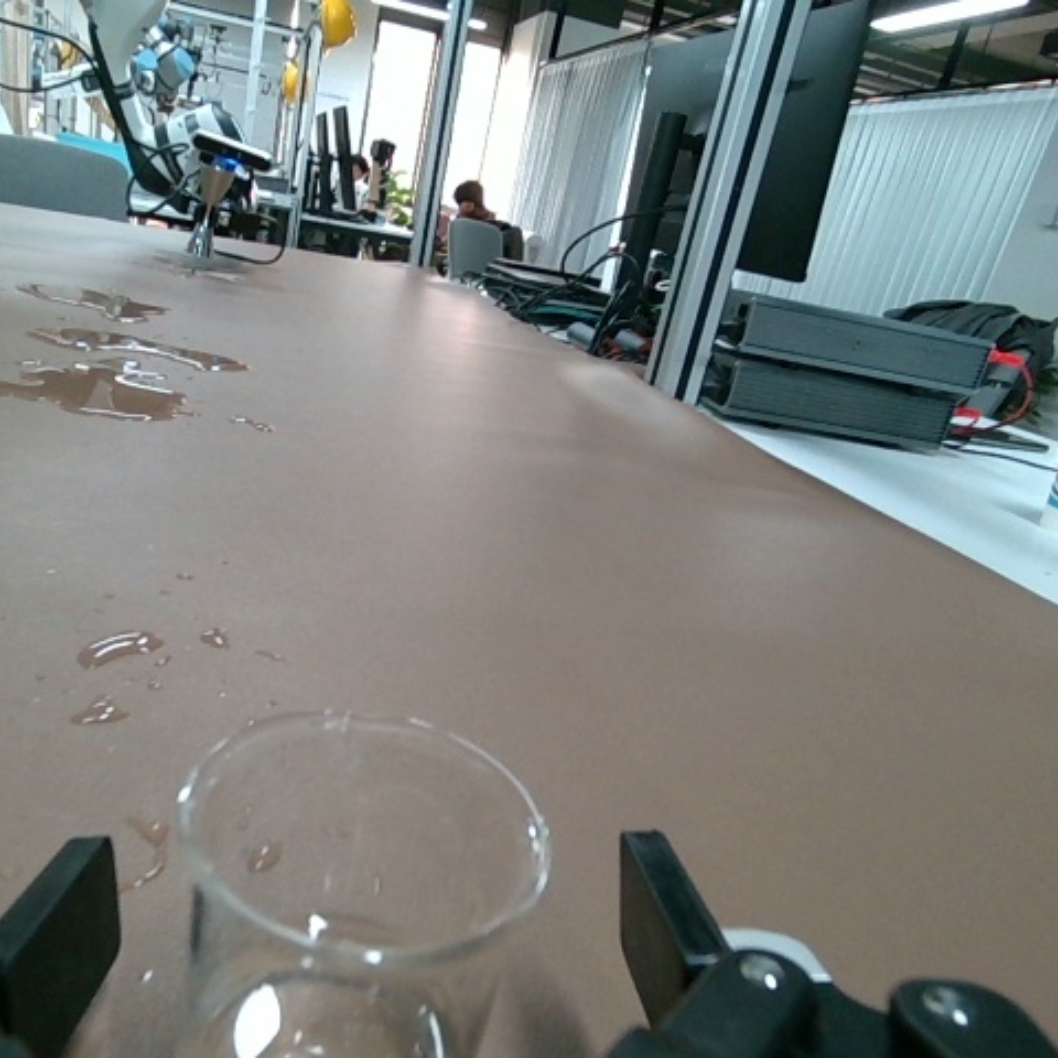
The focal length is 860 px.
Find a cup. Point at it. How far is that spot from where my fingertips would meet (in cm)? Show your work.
Where the fingertips would meet: at (372, 843), depth ≈ 16.4 cm
Cup: at (366, 854), depth ≈ 19.8 cm
Forward = object depth - fingertip depth = 19.8 - 16.4 = 3.4 cm
Right of the fingertips ≈ -0.3 cm
Down from the fingertips ≈ 1.5 cm
Straight-line distance = √(forward² + right² + down²) = √(3.4² + (-0.3)² + 1.5²) = 3.7 cm
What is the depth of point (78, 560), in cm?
30.5
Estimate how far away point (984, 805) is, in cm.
26.0
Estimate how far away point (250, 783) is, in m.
0.212
